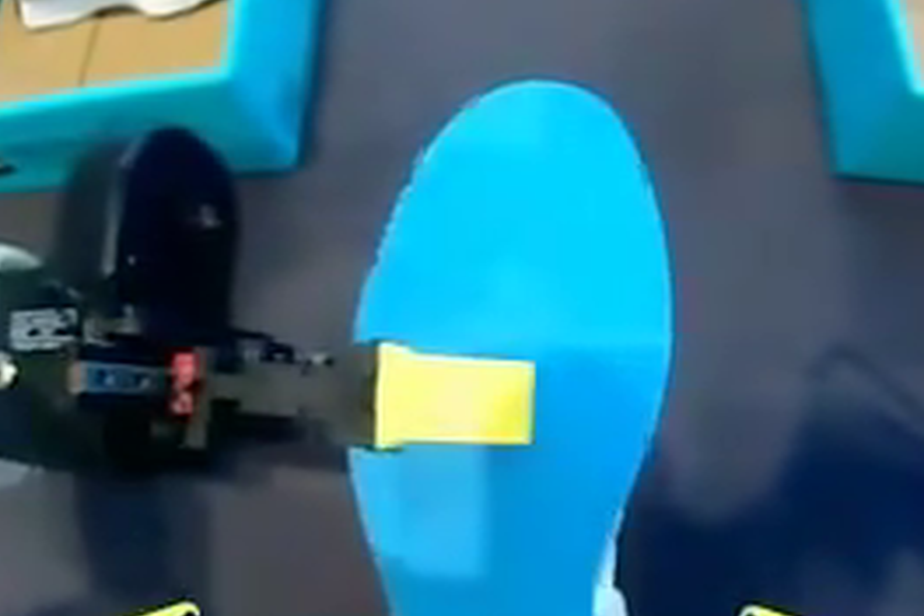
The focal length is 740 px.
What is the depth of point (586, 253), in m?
0.200
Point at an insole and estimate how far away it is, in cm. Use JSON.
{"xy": [519, 246], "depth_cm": 20.4}
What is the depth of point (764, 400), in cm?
48.6
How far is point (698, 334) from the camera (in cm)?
49.5
